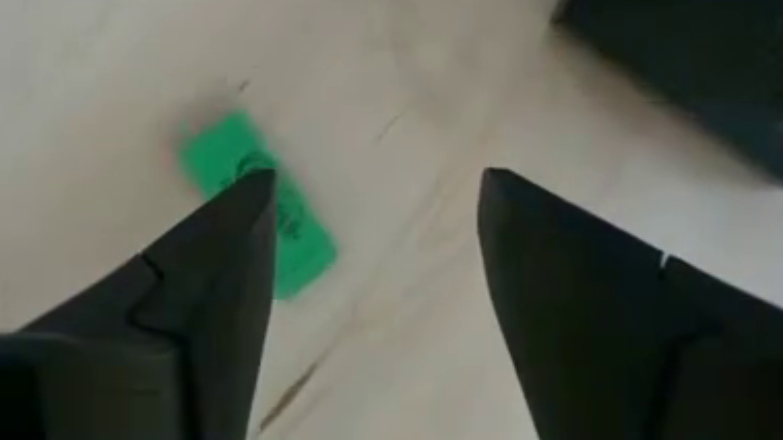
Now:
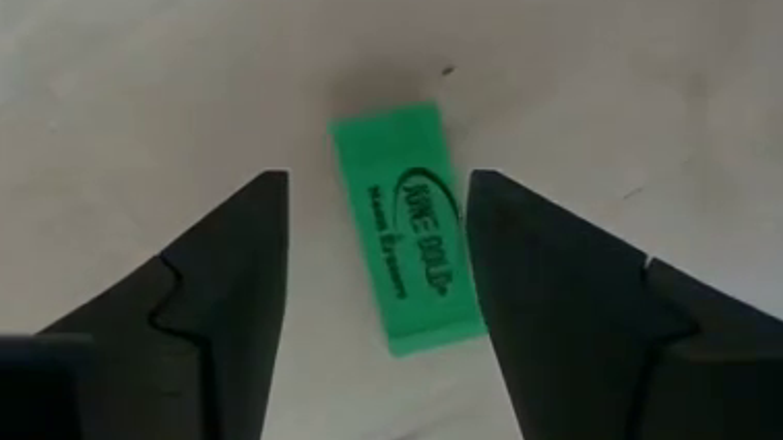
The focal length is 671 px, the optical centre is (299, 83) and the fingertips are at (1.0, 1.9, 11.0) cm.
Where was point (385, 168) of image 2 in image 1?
[225, 163]
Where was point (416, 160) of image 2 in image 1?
[244, 149]
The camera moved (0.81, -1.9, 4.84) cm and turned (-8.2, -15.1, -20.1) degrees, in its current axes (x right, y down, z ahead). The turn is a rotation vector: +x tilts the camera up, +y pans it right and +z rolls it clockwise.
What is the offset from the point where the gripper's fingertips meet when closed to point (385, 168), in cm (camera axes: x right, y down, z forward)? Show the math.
Match in image 1: (225, 163)
Lens distortion: small
With the camera's turn undone = (225, 163) rotated by (8.2, 15.1, 20.1) degrees = (393, 69)
Shift in y = 69 - 168 = -99 px
Pixels from centre = 69 - 83 = -14 px
Depth = (focal length · move down - pixels from centre · move ahead) / shift = (671 · (-1.9) - (-14) · 4.84) / (-99) = (-1274.9 - (-67.76)) / (-99) = -1207.14 / (-99) = 12.2 cm
Right of the camera = (x - centre x) · depth / focal length = (385 - 299) · 12.2 / 671 = 1.6 cm
Down from the camera = (y - centre y) · depth / focal length = (168 - 83) · 12.2 / 671 = 1.5 cm
From the fingertips = (right, down, depth) - fingertips = (1.6, 1.5, 12.2) - (1.0, 1.9, 11.0) = (0.6, -0.4, 1.2) cm
Would the fingertips close on that exact spot? maybe
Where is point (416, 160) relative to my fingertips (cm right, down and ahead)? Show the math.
Match in image 1: (244, 149)
Lens distortion: small
With the camera's turn undone = (244, 149) rotated by (8.2, 15.1, 20.1) degrees = (416, 62)
Shift in y = 62 - 160 = -98 px
Pixels from centre = 62 - 83 = -21 px
Depth = (focal length · move down - pixels from centre · move ahead) / shift = (671 · (-1.9) - (-21) · 4.84) / (-98) = (-1274.9 - (-101.64)) / (-98) = -1173.26 / (-98) = 12.0 cm
Right of the camera = (x - centre x) · depth / focal length = (416 - 299) · 12.0 / 671 = 2.1 cm
Down from the camera = (y - centre y) · depth / focal length = (160 - 83) · 12.0 / 671 = 1.4 cm
From the fingertips = (right, down, depth) - fingertips = (2.1, 1.4, 12.0) - (1.0, 1.9, 11.0) = (1.1, -0.5, 1.0) cm
Would the fingertips close on that exact spot? maybe
